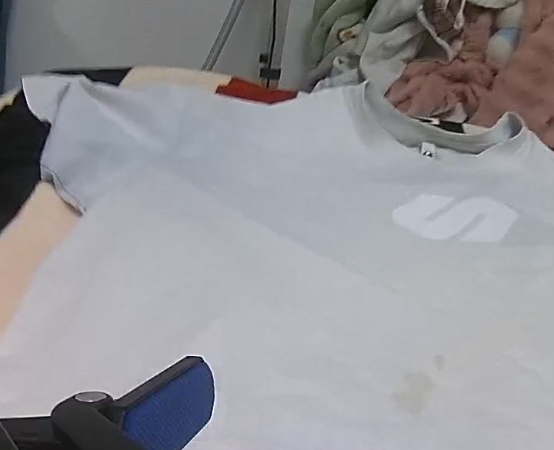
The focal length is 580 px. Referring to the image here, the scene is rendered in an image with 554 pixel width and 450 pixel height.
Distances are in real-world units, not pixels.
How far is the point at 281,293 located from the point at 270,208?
0.10 meters

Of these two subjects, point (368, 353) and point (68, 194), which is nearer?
point (368, 353)

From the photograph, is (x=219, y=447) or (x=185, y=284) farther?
(x=185, y=284)

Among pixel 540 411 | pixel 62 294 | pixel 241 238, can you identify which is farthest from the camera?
pixel 241 238

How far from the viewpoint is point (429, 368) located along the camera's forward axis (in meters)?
0.29

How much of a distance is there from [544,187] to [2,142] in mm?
507

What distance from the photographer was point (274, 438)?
238 millimetres

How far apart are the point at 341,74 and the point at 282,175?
2.914 feet

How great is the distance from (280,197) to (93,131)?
0.524 feet

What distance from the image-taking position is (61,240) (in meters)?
0.35

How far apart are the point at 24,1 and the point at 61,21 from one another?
0.16 meters

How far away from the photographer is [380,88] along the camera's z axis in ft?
4.11

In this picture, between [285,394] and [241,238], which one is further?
[241,238]

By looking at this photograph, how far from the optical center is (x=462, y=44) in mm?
1188

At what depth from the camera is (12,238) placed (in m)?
0.34

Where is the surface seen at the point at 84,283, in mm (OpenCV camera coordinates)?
(-111, 32, 315)

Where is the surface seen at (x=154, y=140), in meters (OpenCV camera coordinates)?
(-0.109, -0.073, 0.496)

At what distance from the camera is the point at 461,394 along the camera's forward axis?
27.5 cm

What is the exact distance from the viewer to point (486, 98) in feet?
3.62

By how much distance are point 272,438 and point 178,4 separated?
1.64 meters

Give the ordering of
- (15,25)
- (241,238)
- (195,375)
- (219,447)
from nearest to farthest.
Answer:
(195,375) → (219,447) → (241,238) → (15,25)

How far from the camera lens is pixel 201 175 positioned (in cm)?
45.3

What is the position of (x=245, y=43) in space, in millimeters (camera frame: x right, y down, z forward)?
(-100, -504, 1563)
